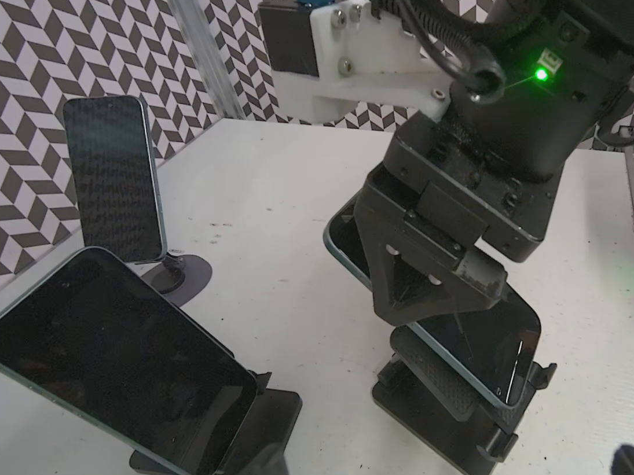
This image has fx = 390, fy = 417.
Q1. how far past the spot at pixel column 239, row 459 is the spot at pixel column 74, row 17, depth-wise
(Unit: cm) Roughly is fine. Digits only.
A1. 31

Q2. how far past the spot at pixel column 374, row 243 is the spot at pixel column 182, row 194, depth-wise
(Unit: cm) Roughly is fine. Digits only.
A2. 47

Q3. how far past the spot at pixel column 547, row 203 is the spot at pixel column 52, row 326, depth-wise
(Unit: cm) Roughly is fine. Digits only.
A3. 12

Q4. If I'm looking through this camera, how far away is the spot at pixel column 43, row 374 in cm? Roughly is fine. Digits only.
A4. 25

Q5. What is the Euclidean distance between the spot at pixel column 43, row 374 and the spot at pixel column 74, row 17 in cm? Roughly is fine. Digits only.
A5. 54

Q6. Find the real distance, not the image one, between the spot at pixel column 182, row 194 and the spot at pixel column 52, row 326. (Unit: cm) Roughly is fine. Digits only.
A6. 40

